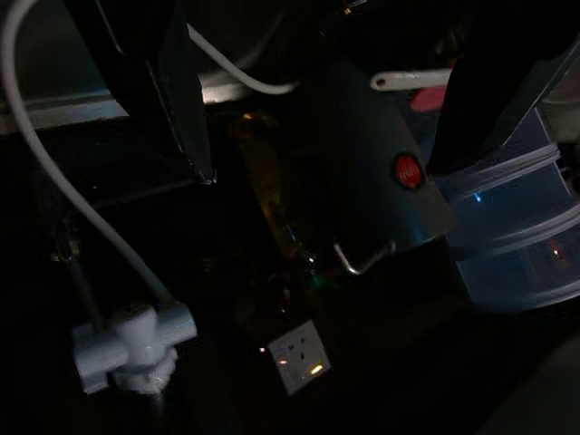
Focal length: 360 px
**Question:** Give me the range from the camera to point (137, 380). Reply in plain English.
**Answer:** Around 10 inches.

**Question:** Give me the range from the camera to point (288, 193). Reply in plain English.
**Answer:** Around 21 inches.

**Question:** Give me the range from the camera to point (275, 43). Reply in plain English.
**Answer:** Around 16 inches.

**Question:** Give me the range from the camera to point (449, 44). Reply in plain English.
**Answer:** Around 14 inches.

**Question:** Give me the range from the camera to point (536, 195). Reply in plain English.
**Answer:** Around 22 inches.

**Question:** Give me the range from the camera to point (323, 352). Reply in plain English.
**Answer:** Around 22 inches.

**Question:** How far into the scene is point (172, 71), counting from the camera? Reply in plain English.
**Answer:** Close to 3 inches.

